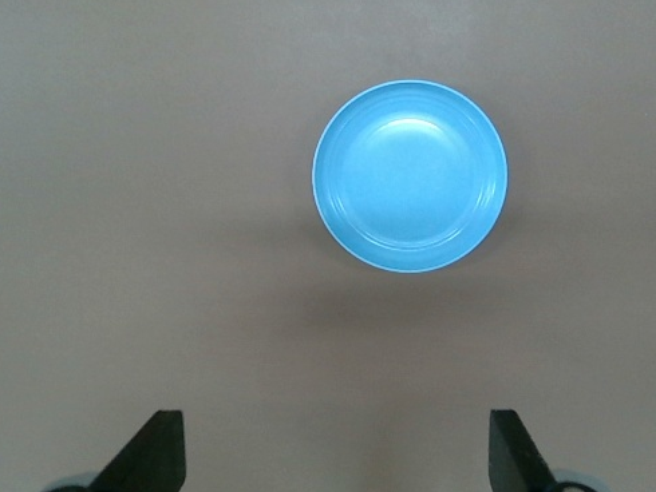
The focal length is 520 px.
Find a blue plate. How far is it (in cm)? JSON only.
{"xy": [410, 159], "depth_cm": 54.2}
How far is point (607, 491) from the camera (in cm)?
62.1
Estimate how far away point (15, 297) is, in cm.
60.2
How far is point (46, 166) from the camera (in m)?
0.56
